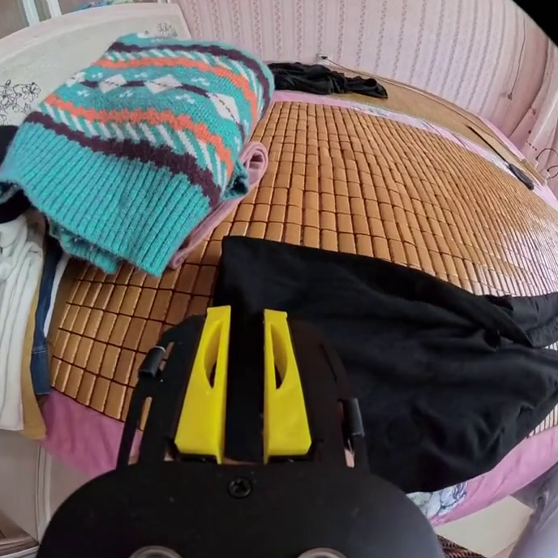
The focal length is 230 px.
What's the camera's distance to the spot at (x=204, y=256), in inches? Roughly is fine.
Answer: 12 inches, roughly.
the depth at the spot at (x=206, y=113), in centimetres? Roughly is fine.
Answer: Close to 21 centimetres.
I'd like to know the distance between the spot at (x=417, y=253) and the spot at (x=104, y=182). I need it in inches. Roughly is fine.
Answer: It comes to 17 inches.
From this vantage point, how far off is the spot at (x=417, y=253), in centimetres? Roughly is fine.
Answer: Depth: 34 centimetres.
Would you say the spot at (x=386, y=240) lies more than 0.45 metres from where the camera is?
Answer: no
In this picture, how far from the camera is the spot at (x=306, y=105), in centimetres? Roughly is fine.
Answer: I'd say 67 centimetres.
